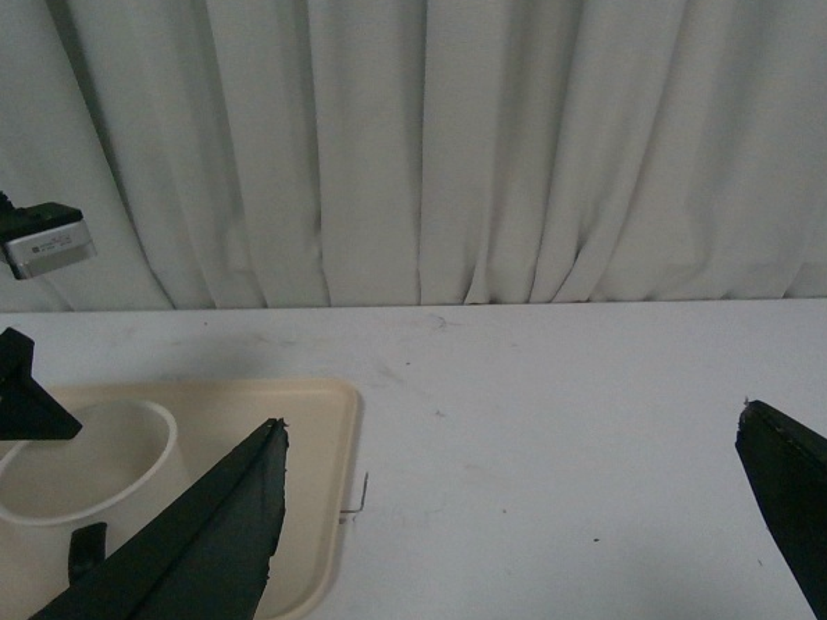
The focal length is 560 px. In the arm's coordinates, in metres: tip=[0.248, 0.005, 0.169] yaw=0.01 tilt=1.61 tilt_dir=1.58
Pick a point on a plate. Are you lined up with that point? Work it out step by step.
Plate: at (313, 513)
Where the gripper would land if lowered vertically: below the picture
Error right in the picture ≈ -0.105 m
Error up in the picture ≈ 0.195 m
Picture right, in the arm's axes = (cos(yaw), sin(yaw)) = (cos(0.01), sin(0.01)) = (1.000, 0.010)
Picture up, in the arm's axes = (-sin(yaw), cos(yaw)) = (-0.010, 1.000)
Move = error right × picture right + error up × picture up = -0.105 × (1.000, 0.010) + 0.195 × (-0.010, 1.000) = (-0.107, 0.194) m
New position = tip + move = (0.248, 0.005) + (-0.107, 0.194) = (0.141, 0.199) m
Length of the move = √((-0.107)² + 0.194²) = 0.222 m
Lined up (within 0.02 m)? 0.222 ≥ 0.02, so no
